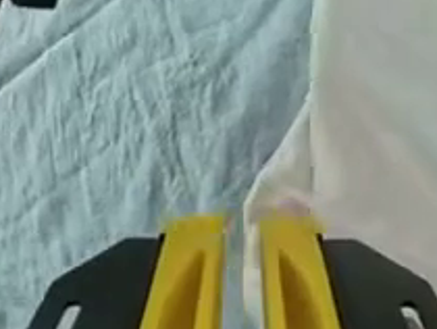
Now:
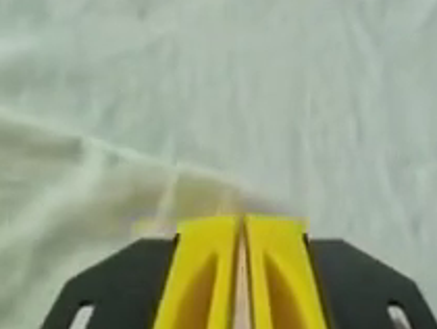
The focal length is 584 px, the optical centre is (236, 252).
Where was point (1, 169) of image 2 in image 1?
out of view
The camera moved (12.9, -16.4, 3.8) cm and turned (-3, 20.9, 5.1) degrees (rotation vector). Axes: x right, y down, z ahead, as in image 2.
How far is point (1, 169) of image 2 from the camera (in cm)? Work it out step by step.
Match in image 1: out of view, so can't triangulate
Depth ≈ 22.4 cm
